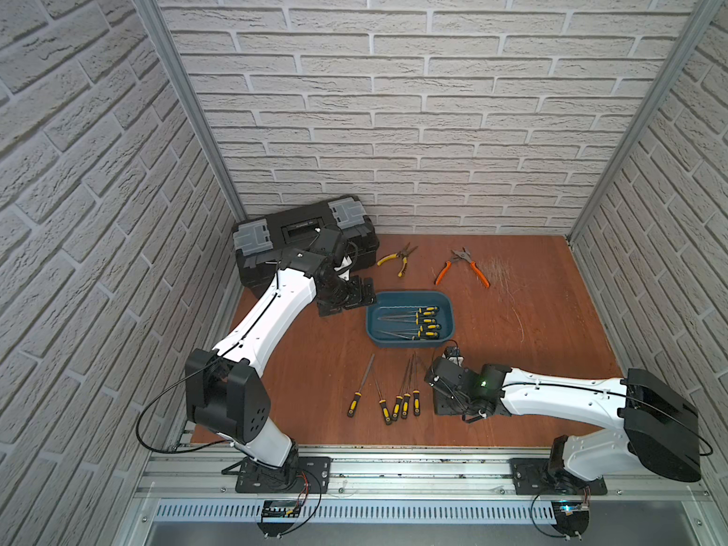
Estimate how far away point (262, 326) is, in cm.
48.9
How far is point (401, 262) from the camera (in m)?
1.147
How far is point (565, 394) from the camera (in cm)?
50.3
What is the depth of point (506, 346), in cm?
96.4
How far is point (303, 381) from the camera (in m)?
0.895
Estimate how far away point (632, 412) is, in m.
0.436
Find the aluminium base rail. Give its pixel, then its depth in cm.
(397, 487), 75.0 cm
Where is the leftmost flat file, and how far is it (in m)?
(352, 408), 0.838 m
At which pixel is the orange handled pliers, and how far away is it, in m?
(457, 256), 1.163 m
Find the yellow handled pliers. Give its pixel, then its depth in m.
(404, 252), 1.173 m
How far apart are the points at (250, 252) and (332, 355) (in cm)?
36.5
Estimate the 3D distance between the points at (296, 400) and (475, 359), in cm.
48.4
